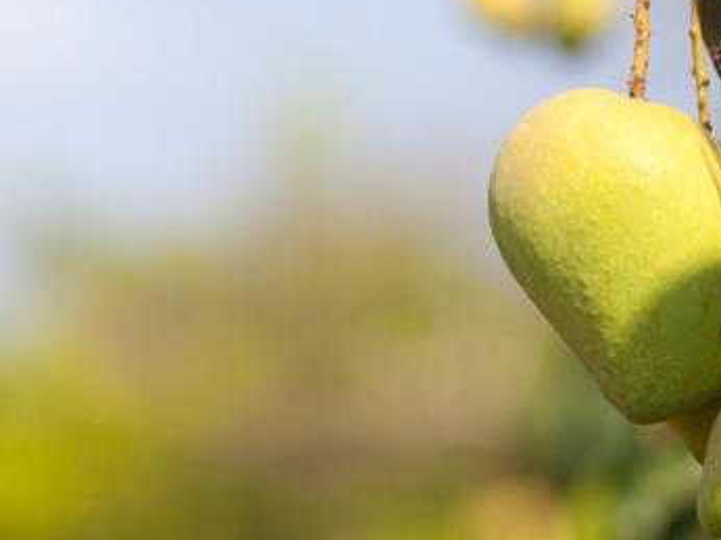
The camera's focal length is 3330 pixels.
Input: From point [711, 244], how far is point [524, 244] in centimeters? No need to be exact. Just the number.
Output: 6
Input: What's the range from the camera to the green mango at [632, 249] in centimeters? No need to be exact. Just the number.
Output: 105
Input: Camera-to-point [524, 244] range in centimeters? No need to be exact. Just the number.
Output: 107
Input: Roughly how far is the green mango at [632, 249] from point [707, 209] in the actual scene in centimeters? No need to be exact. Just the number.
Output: 3
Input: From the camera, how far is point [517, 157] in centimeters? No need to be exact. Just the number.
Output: 108
